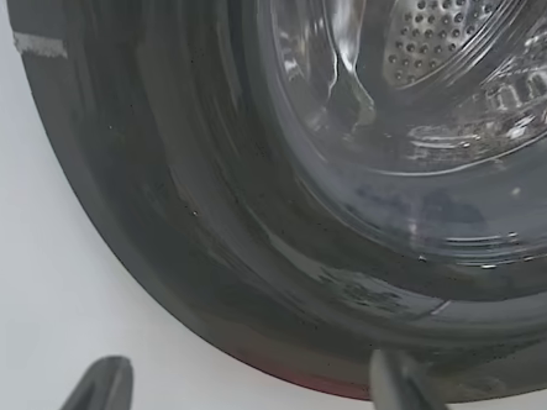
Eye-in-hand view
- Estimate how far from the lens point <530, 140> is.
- It's roughly 0.357 m from the lens.
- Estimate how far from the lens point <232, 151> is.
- It's roughly 0.296 m from the lens.
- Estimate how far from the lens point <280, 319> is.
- It's roughly 0.332 m from the lens.
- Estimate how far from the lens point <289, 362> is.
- It's roughly 0.348 m from the lens.
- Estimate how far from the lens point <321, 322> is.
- It's roughly 0.339 m from the lens.
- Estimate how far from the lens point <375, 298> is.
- It's roughly 0.343 m from the lens.
